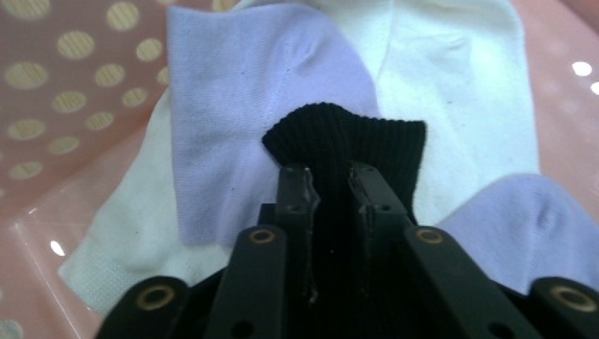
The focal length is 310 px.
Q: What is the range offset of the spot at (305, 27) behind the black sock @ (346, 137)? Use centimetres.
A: approximately 2.3 cm
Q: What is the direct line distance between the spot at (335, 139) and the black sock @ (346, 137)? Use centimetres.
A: approximately 0.5 cm
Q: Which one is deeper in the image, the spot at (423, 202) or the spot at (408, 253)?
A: the spot at (423, 202)
